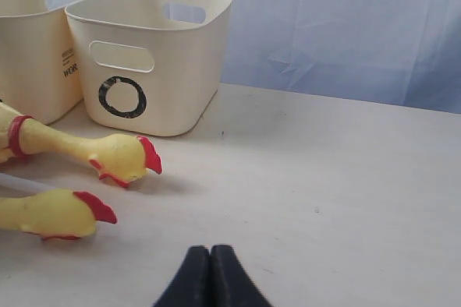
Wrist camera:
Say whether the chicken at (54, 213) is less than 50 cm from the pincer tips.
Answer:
yes
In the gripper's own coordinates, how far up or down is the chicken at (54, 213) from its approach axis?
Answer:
down 7.2 cm
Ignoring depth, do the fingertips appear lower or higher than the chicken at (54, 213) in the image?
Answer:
lower
